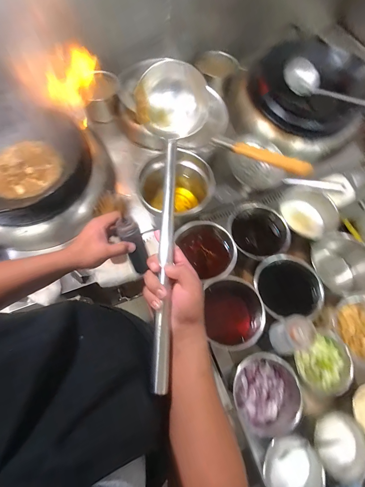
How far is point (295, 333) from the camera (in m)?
0.537
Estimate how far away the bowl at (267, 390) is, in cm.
61.7
